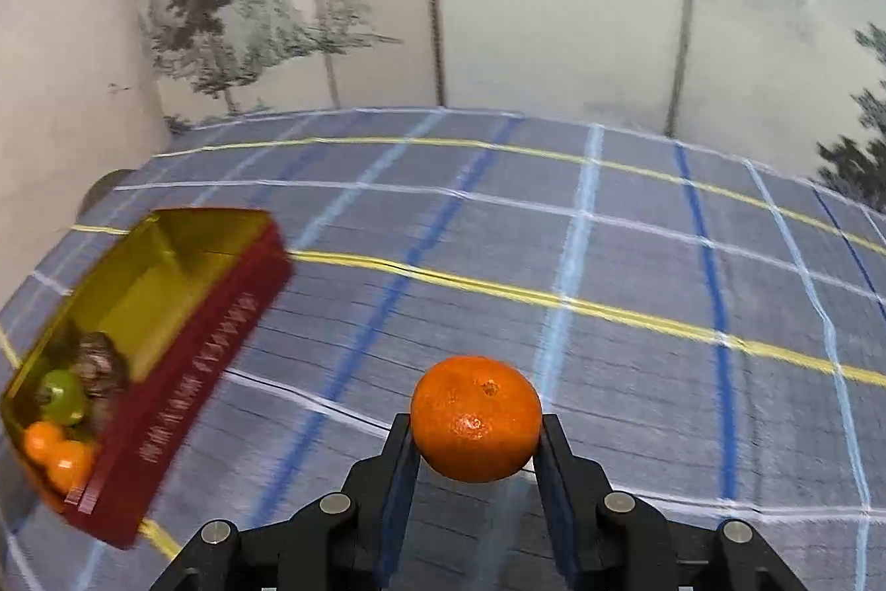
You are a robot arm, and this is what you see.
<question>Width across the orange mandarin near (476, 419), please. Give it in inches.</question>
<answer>1.4 inches wide.</answer>
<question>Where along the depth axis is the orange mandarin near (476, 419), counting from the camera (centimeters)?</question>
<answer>Roughly 9.9 centimeters from the viewpoint.</answer>
